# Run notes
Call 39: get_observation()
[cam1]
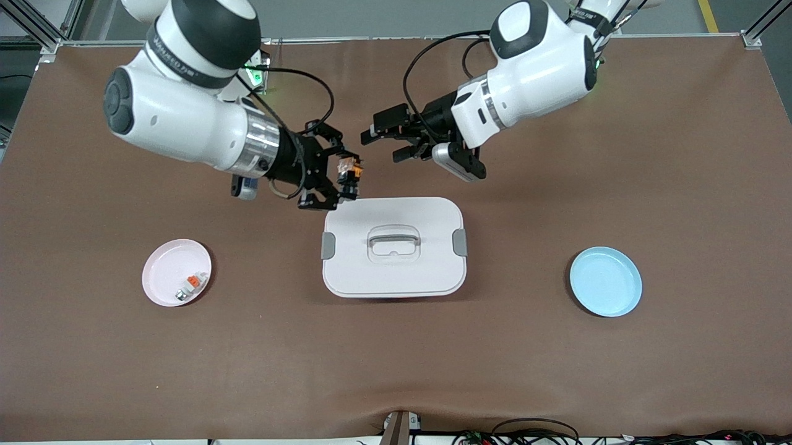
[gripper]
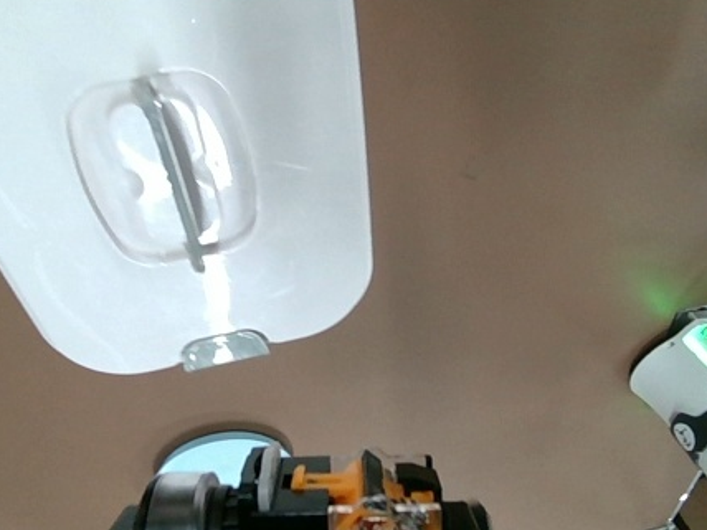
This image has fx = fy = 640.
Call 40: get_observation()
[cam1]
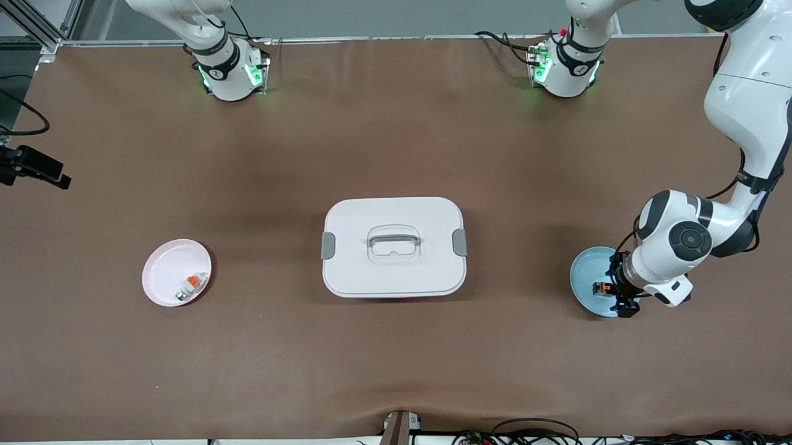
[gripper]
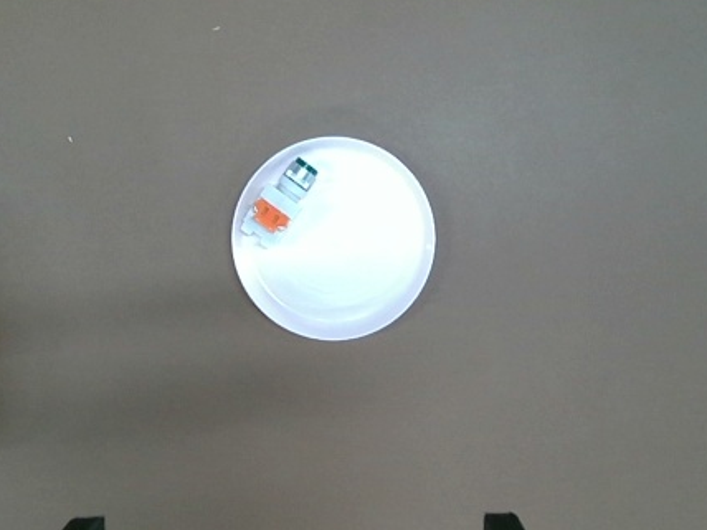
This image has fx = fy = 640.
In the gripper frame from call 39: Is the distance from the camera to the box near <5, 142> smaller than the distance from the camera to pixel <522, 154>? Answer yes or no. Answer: Yes
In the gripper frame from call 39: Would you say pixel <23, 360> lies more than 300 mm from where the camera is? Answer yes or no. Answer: Yes
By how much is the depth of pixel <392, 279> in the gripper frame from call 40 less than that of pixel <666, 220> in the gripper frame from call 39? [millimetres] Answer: 133 mm
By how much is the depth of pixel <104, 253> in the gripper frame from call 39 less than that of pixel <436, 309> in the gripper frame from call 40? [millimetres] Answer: 200 mm
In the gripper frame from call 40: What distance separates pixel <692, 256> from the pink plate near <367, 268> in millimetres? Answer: 308 mm
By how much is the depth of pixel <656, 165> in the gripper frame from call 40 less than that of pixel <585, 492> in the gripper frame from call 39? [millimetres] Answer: 572 mm
